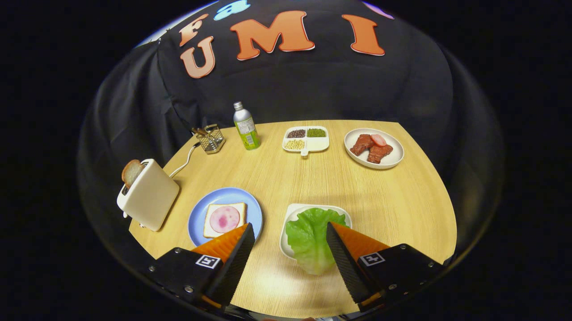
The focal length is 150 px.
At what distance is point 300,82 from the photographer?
21.64 inches

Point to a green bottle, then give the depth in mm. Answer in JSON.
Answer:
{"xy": [246, 125], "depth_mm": 446}

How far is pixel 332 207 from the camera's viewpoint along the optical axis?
0.291m

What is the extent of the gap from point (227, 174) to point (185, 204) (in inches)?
7.35

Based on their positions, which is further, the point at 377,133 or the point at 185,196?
the point at 377,133

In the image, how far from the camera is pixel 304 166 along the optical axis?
1.370 ft

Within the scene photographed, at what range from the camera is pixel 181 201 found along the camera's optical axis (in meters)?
0.372

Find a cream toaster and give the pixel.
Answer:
[149,196]

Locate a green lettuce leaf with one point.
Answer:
[309, 238]

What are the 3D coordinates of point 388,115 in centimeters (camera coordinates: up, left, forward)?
(28.7, -48.3, 56.3)

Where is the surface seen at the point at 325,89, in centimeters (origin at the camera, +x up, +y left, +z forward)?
(39.1, -15.5, 55.1)

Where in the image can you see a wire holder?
[211,139]

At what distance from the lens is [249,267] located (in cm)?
21.8

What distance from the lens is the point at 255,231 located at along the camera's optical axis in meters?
0.267

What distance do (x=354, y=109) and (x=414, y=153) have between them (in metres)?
0.364

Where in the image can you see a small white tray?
(295, 211)

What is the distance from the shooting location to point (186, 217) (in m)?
0.325

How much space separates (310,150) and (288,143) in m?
0.091

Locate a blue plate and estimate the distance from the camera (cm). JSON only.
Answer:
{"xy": [201, 211], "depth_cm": 31.6}

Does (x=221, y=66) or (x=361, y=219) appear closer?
(x=361, y=219)

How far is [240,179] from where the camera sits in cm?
41.6

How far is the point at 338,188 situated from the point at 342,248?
0.265 metres

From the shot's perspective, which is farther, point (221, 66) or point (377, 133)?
point (221, 66)
